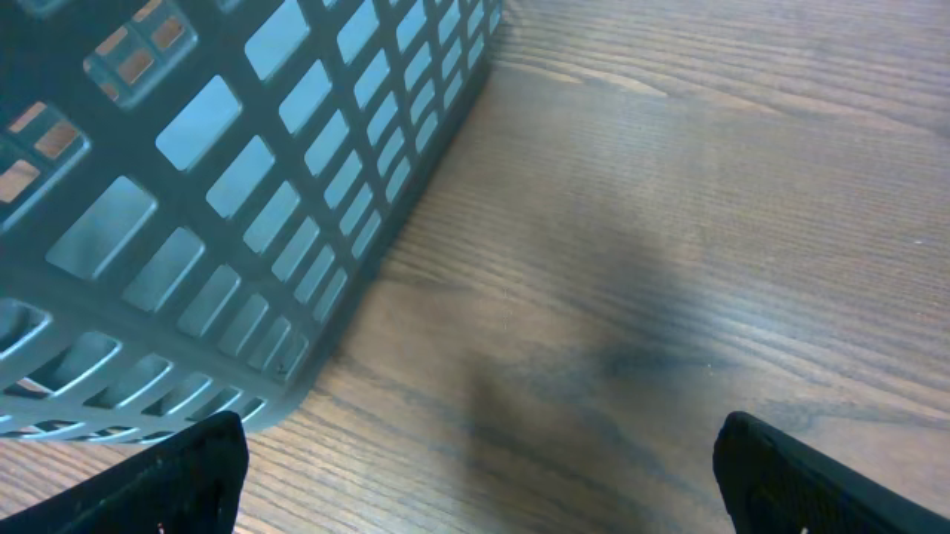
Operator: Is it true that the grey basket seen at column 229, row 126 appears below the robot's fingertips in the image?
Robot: No.
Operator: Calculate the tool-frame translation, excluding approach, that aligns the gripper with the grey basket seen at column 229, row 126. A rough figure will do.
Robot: Shift 7 cm to the left and 5 cm up.
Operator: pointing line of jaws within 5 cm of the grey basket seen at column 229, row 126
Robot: No
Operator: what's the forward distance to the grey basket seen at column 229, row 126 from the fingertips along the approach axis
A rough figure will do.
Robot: 7 cm more.
